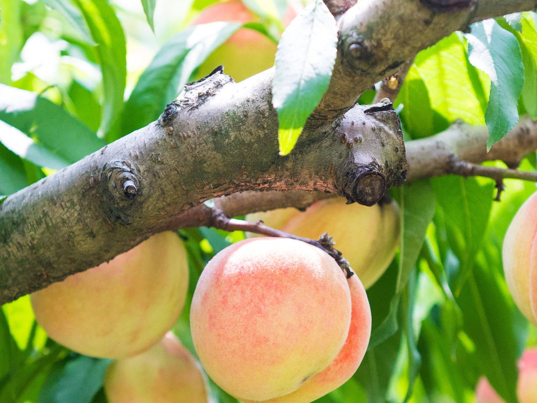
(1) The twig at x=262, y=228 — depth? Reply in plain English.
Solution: The z-distance from the camera to the twig at x=262, y=228 is 49.1 centimetres.
